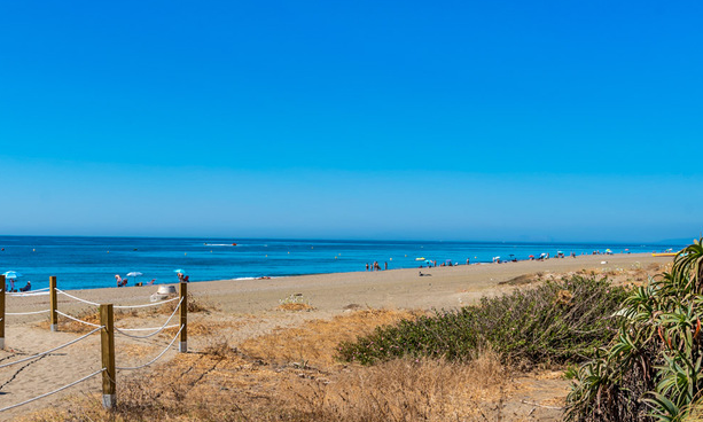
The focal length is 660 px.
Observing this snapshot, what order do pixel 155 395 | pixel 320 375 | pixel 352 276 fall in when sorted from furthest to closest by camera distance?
1. pixel 352 276
2. pixel 320 375
3. pixel 155 395

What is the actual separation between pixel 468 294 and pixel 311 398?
17589 mm

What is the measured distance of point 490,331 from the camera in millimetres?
10953

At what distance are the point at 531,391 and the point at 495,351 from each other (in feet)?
4.53

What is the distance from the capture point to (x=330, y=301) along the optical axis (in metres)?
25.5

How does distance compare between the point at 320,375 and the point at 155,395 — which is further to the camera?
the point at 320,375

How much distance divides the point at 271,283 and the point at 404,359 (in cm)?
2784

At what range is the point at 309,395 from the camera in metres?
8.30

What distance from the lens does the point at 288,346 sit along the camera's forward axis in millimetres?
13226

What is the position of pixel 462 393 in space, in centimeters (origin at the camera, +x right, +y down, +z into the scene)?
(137, 230, 837)

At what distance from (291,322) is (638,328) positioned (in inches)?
475

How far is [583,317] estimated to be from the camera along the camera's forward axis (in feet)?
37.3

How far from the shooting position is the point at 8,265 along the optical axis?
73548 mm

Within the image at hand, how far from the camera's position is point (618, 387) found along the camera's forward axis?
21.0 feet

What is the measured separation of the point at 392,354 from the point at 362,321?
6.57m

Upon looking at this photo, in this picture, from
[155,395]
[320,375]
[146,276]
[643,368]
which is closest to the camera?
[643,368]

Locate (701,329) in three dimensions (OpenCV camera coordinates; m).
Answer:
(2.84, 0.98, 5.65)

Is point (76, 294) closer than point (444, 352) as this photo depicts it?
No

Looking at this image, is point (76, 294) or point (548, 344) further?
point (76, 294)

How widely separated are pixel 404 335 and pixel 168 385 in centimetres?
419

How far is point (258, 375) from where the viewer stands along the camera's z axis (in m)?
10.0

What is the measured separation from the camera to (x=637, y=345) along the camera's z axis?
613cm

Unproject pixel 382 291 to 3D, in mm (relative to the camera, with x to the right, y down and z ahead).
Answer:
(1318, 3624, 29437)
